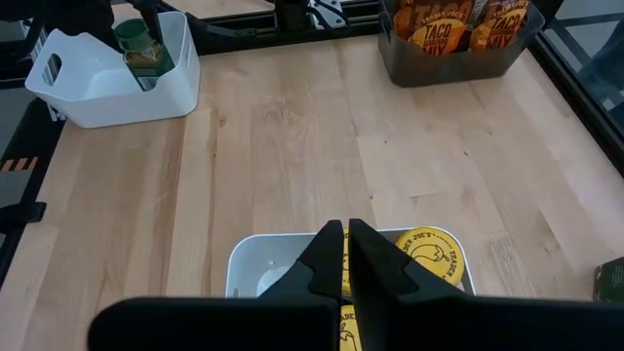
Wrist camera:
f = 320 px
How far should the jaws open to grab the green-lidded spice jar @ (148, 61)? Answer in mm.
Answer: Approx. 44 mm
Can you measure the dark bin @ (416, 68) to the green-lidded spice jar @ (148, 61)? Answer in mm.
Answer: Approx. 350 mm
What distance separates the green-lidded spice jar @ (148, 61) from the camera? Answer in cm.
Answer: Approx. 38.7 cm
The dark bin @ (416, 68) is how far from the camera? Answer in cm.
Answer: Approx. 43.7 cm
